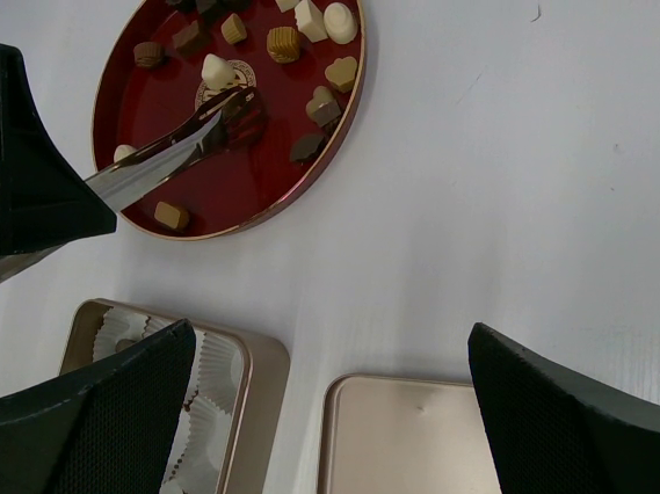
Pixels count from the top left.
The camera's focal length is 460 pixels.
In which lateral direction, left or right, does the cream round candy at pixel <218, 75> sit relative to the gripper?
Left
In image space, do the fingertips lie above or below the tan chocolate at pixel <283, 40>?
Below
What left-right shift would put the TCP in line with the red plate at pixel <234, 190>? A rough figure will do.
Left 9 cm
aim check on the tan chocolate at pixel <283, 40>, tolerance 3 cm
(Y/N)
N
